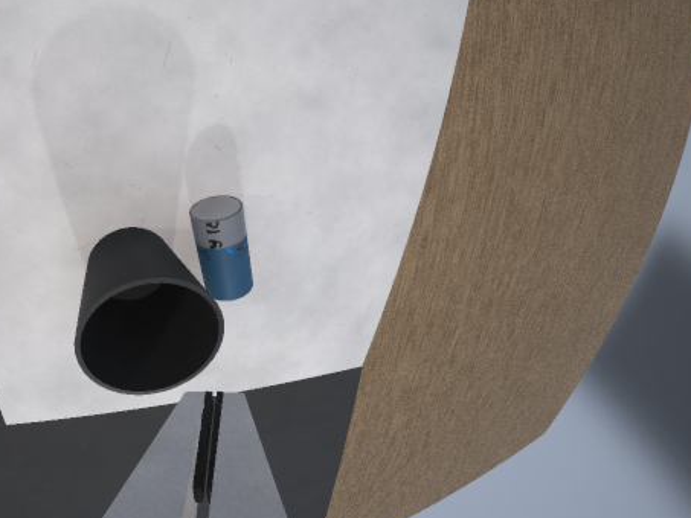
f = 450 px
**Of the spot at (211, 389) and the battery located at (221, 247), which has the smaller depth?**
The battery located at (221, 247), it seems.

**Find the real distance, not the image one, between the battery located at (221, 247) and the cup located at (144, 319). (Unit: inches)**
Approximately 2.8 inches.

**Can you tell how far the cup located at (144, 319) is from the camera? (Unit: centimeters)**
The cup located at (144, 319) sits about 26.3 centimeters away.

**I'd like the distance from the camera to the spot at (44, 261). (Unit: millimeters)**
Roughly 228 millimeters.

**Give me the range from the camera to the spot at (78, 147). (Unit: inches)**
That's 8.2 inches.

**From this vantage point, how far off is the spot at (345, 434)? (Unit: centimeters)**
It's roughly 53.1 centimeters from the lens.

